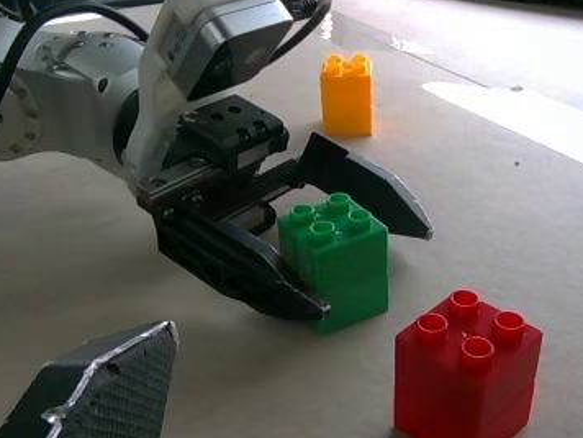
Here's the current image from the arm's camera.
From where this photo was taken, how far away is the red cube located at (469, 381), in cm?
Its depth is about 17.0 cm.
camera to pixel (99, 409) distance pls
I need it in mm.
I'd estimate 75 mm.
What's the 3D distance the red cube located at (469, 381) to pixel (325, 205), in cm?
It's about 10.4 cm.
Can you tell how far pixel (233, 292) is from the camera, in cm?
It's about 25.3 cm away.
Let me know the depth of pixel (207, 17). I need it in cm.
That's 23.2 cm.
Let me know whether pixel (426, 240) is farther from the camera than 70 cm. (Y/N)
N
